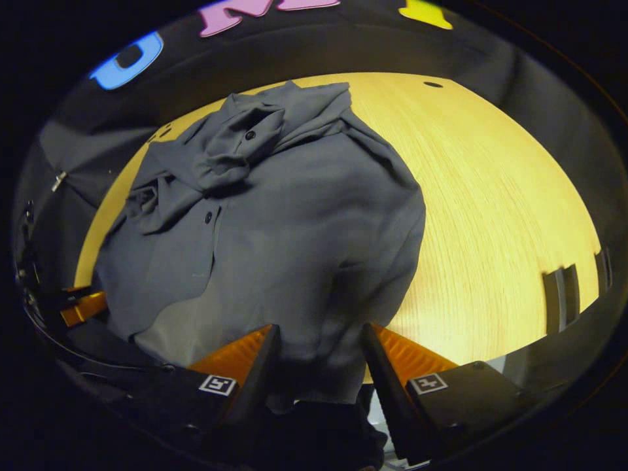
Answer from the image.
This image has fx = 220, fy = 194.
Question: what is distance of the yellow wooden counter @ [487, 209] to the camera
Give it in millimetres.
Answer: As far as I can tell, the yellow wooden counter @ [487, 209] is 155 millimetres from the camera.

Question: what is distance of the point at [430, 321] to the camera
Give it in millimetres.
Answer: As far as I can tell, the point at [430, 321] is 124 millimetres from the camera.

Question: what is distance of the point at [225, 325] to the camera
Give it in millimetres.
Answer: As far as I can tell, the point at [225, 325] is 147 millimetres from the camera.

